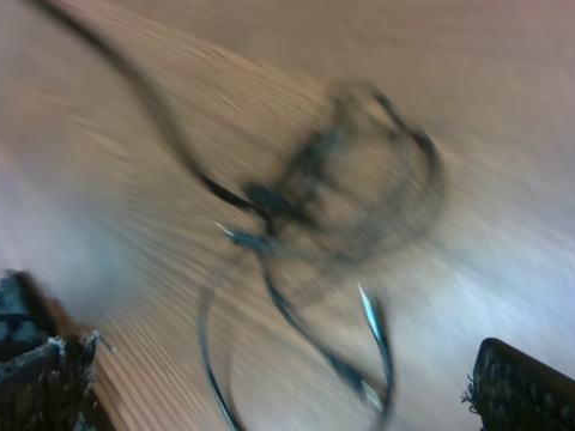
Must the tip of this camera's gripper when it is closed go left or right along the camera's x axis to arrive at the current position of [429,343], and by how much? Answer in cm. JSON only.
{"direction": "right", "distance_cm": 9.4}

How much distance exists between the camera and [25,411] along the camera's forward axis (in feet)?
0.226

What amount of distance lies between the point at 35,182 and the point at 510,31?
0.597 meters

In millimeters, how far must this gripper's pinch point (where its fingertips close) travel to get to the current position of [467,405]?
196

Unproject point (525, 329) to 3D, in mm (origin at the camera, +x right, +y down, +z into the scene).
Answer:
(144, 69, 234)

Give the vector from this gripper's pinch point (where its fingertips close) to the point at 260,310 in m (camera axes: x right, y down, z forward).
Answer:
(-0.022, 0.044, 0.226)

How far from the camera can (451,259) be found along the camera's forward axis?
0.870 ft

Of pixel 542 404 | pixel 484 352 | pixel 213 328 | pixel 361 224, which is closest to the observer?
pixel 542 404

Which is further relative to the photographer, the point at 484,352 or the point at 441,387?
the point at 441,387

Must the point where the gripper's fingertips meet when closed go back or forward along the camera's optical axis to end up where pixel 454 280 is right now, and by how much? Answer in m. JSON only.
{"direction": "forward", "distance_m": 0.165}

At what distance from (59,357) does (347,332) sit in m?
0.229

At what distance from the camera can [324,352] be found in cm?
28.6

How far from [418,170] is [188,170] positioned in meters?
0.235

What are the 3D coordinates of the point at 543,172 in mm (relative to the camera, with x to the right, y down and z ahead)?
(169, -28, 254)

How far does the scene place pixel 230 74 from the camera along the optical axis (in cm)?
42.5

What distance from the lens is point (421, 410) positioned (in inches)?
9.70

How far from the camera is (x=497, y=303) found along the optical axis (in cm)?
24.5

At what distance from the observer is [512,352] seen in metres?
0.083

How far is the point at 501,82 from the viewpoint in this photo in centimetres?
28.5

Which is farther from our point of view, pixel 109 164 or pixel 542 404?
pixel 109 164

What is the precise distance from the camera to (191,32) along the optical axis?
0.481 metres

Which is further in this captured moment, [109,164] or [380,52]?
[109,164]

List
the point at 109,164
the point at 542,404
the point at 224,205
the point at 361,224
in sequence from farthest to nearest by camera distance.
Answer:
the point at 109,164
the point at 224,205
the point at 361,224
the point at 542,404

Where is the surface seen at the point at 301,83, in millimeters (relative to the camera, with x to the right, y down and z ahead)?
(13, -128, 374)

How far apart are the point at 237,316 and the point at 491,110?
0.255 meters

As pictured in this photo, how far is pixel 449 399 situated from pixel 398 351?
0.134ft

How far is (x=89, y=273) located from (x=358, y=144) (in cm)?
32.9
